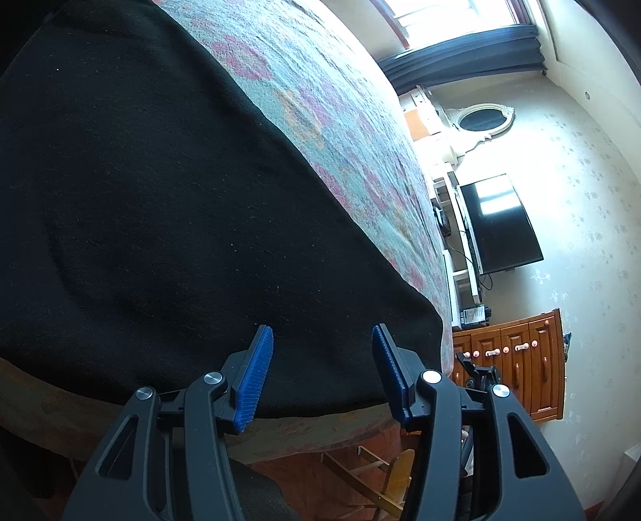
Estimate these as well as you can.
### What's the depth to the spot at (466, 223)? A rough figure will do. Write numbers in words.
One hundred sixty-seven centimetres.

### Estimate the camera's range to the spot at (156, 253). A rough figure will do. Write numbers in words.
Nine centimetres.

### depth of the spot at (480, 177)
A rough figure will do. Write numbers in words.
One hundred ninety-one centimetres.

### Who's farther from the camera here, the spot at (456, 191) or the spot at (117, 326)?
The spot at (456, 191).

### What's the as-the-crow-flies distance from the spot at (117, 326) to the spot at (474, 394)? A rough figure will do. Write numbers in words.
Fourteen centimetres.

